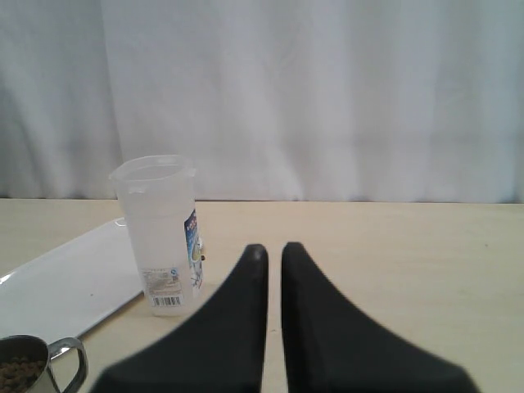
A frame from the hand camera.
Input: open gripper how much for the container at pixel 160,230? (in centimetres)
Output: About 7.1 centimetres
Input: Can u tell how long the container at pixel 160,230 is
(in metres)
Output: About 0.174 metres
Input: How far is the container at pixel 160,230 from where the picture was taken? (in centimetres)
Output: About 40.2 centimetres
